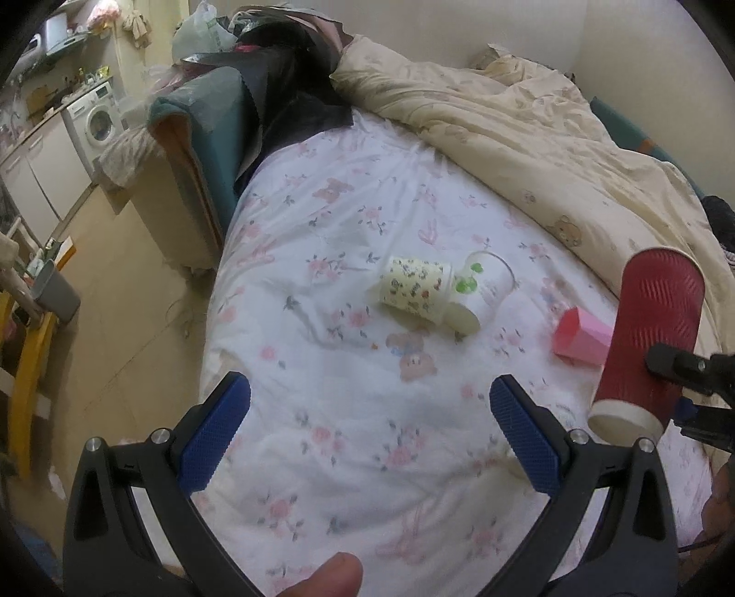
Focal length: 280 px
Question: So how far away from us is the floral paper cup at pixel (416, 290) in this picture?
Answer: 28.6cm

Question: Of the rumpled cream bear-print duvet at pixel (528, 138) and pixel (568, 214), is the latter farther from the camera? True or false?
Answer: false

Question: I want to know how far the floral paper cup at pixel (416, 290) is from pixel (491, 493).
Answer: 23.1cm

Question: From this vantage point, how far off is the pink faceted cup at pixel (581, 338)?
Answer: 27.1cm

Question: From the camera, how far is pixel (374, 116)?
Answer: 66.7cm

Question: How far back from the lens is pixel (559, 498)?
Answer: 4.1cm

Question: Distance of pixel (460, 491) from the lens?
Answer: 21.7cm

Question: Is pixel (421, 144) further away from the camera than pixel (491, 493)? True or false?
Answer: true

